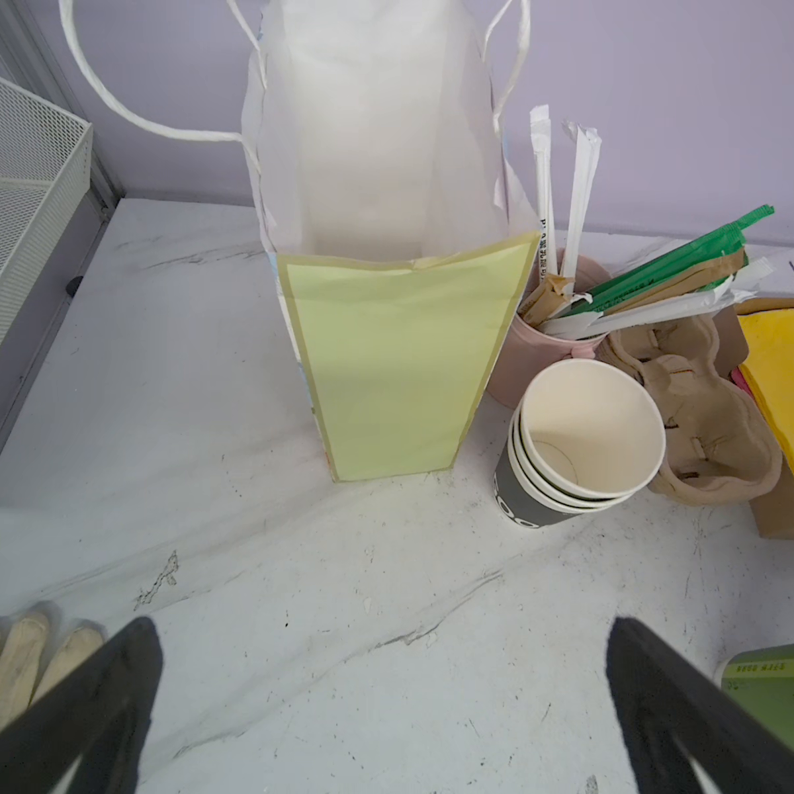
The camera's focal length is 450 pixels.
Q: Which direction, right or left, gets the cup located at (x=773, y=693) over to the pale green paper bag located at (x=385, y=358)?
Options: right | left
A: left
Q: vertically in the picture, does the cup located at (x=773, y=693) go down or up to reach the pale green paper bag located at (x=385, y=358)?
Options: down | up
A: up
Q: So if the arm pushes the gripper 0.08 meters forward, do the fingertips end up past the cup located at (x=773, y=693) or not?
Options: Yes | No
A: No
